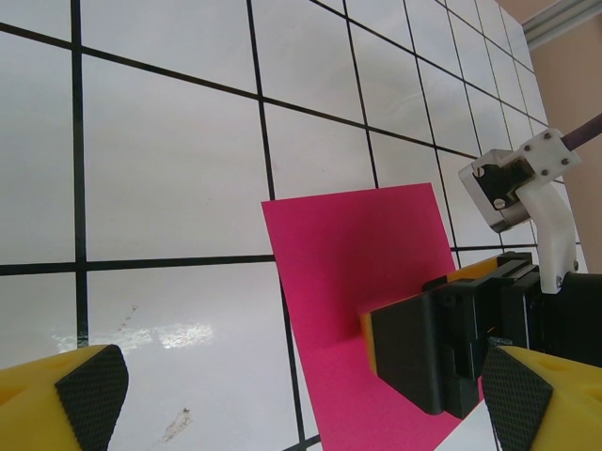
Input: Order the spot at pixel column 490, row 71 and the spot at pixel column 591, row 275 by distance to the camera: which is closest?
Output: The spot at pixel column 591, row 275.
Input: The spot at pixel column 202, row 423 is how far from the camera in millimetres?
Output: ~165 millimetres.
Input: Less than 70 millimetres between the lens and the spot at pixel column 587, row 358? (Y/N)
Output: N.
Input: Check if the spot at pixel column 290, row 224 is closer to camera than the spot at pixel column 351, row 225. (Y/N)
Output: Y.
